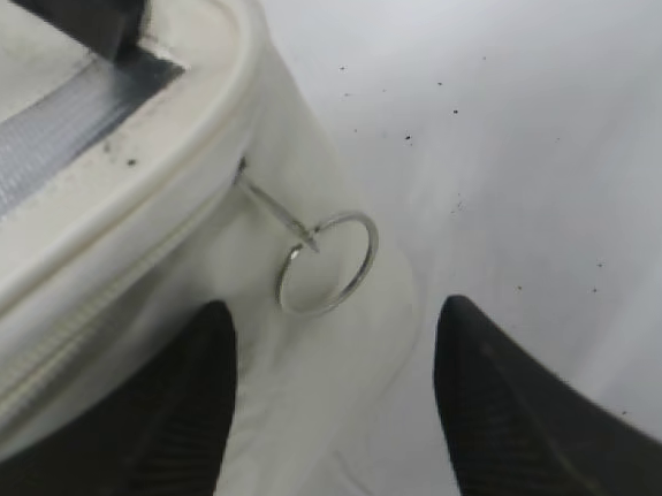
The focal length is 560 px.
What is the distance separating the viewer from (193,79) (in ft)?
0.331

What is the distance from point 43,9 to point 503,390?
12.0 cm

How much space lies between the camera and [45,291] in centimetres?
8.8

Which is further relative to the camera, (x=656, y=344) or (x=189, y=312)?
(x=656, y=344)

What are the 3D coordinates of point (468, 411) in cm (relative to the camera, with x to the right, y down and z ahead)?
(2.4, 2.8, 9.9)

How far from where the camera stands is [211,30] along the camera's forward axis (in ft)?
0.343

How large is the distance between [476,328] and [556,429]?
3.1cm

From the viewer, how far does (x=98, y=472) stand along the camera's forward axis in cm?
6.6

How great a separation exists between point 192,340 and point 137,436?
27 millimetres

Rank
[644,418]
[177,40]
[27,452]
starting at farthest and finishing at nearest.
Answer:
[644,418], [177,40], [27,452]

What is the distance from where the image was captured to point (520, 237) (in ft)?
0.667

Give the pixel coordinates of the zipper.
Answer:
(74, 329)

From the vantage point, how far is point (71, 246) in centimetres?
8.9

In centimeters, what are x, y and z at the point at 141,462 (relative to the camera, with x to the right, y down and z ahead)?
(-2.3, 2.6, 6.9)

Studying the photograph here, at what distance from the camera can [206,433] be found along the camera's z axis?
10.1 cm

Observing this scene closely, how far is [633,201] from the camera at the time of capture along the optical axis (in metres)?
0.193

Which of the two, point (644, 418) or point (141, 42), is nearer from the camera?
point (141, 42)

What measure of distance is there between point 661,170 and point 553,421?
0.155m
